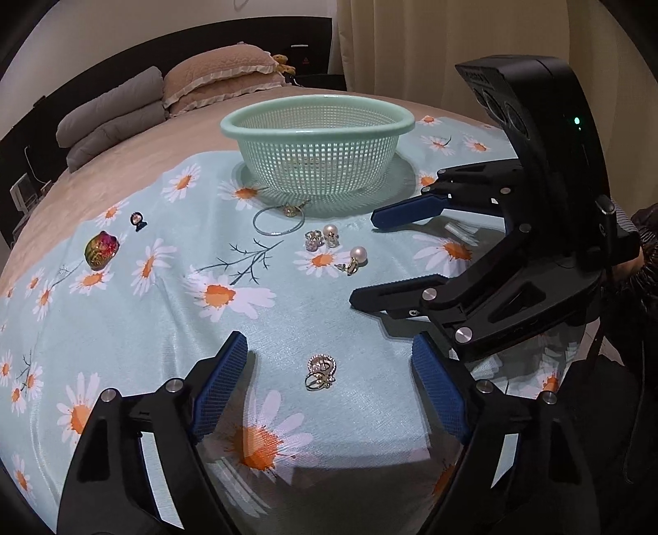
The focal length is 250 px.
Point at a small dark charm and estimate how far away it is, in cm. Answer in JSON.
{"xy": [137, 219], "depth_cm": 21.4}
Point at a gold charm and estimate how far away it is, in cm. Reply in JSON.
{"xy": [291, 211], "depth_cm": 22.7}
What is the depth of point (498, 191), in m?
0.122
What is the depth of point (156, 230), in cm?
21.0
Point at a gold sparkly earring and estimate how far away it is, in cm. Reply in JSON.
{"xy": [322, 370], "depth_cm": 12.0}
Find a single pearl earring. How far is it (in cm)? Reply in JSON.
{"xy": [353, 257], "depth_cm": 17.6}
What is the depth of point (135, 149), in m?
0.524
